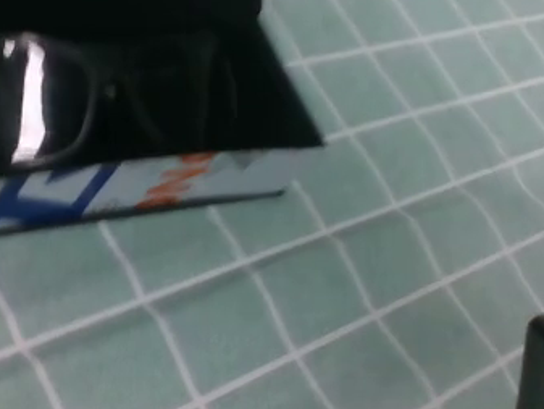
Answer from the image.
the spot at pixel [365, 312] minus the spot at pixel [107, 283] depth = 2.0 inches
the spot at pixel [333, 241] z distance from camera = 14.3 inches
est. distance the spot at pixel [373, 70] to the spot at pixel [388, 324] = 5.0 inches
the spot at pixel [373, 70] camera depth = 17.0 inches
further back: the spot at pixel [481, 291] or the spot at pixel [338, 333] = The spot at pixel [481, 291]
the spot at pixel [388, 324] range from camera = 14.0 inches
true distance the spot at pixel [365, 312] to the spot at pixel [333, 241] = 1.2 inches
